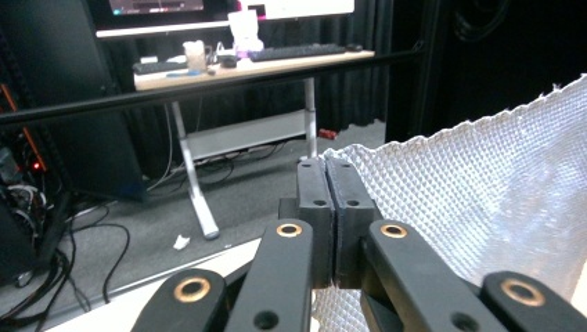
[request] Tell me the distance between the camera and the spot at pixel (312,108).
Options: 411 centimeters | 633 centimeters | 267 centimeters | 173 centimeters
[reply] 173 centimeters
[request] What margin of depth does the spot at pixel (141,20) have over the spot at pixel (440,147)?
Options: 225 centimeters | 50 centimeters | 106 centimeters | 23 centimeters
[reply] 106 centimeters
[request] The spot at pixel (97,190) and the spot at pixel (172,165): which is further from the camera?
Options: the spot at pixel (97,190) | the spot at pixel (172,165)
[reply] the spot at pixel (172,165)
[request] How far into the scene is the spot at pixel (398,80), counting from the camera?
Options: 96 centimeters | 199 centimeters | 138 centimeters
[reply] 138 centimeters
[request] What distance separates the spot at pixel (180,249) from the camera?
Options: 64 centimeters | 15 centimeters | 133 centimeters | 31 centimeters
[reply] 133 centimeters
